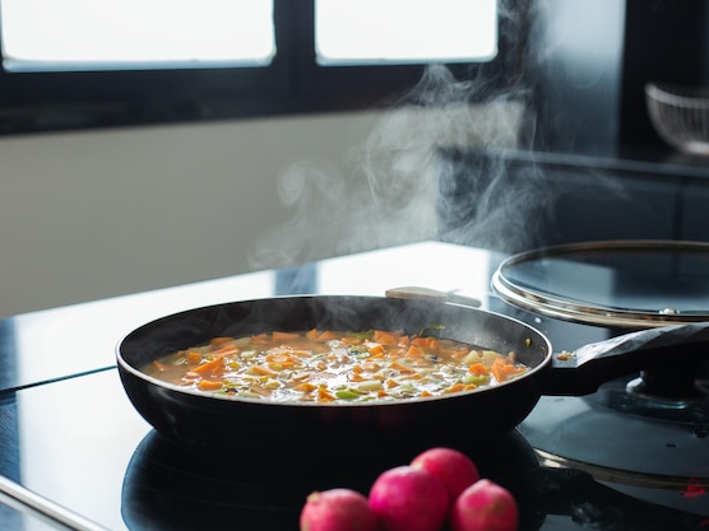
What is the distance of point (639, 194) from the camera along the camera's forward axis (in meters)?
3.24

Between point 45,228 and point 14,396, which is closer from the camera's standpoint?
point 14,396

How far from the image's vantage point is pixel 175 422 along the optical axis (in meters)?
0.91

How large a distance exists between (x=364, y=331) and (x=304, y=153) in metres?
2.29

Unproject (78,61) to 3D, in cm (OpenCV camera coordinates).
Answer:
(-78, -58, 296)

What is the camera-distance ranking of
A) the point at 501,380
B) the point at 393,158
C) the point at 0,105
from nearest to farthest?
the point at 501,380 < the point at 0,105 < the point at 393,158

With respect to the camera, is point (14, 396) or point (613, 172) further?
point (613, 172)

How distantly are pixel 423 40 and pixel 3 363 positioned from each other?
2862mm

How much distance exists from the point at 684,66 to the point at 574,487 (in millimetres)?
3410

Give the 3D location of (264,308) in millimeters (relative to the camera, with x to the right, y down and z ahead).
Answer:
(-110, 53, 1280)

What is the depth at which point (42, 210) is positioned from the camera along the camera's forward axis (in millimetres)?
2851

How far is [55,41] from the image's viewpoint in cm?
290

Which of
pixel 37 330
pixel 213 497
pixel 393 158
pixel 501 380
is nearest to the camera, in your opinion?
pixel 213 497

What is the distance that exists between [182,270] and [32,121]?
2.21 feet

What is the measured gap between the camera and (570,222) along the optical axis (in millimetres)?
3476

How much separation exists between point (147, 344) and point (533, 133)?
10.3 feet

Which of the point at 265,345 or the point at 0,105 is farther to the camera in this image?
the point at 0,105

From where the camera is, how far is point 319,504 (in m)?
0.74

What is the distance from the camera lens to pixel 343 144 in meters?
3.65

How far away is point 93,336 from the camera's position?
1.44 m

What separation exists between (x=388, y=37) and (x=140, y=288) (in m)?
1.36

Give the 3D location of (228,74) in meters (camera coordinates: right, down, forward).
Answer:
(-0.40, -0.60, 3.30)

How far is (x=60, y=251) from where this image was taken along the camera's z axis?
291cm
